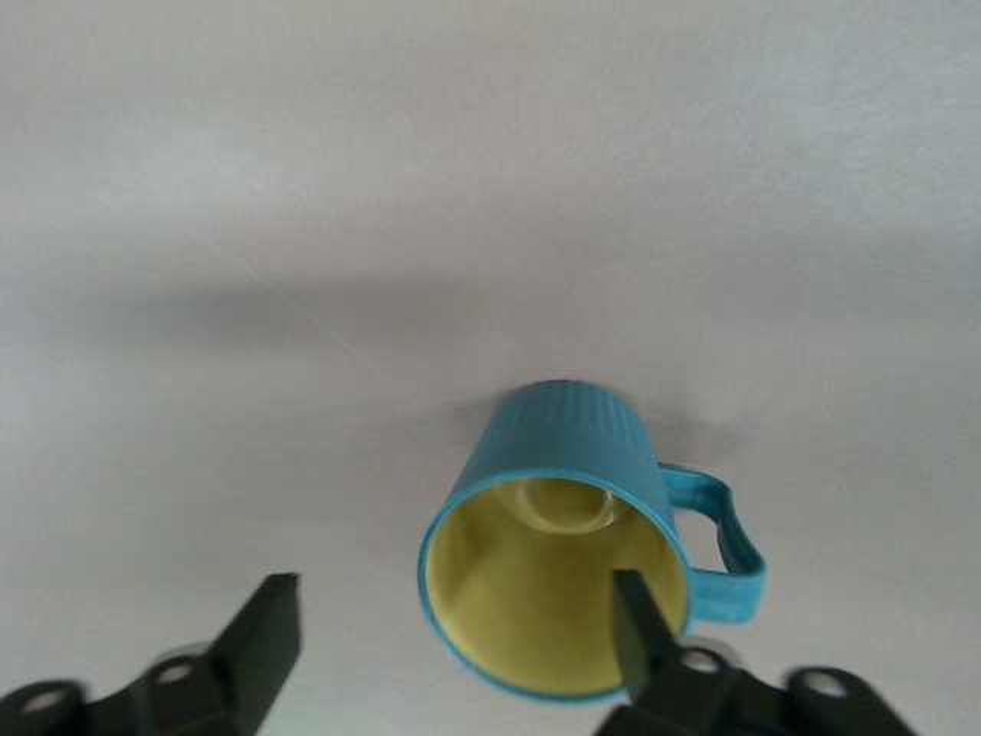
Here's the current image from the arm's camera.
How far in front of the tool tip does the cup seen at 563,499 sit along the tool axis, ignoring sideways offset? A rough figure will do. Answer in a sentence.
The remaining forward travel before the fingers are even with the cup seen at 563,499 is 0.09 metres.
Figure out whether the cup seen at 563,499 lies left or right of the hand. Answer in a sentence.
With respect to the fingers, the cup seen at 563,499 is located on the right.
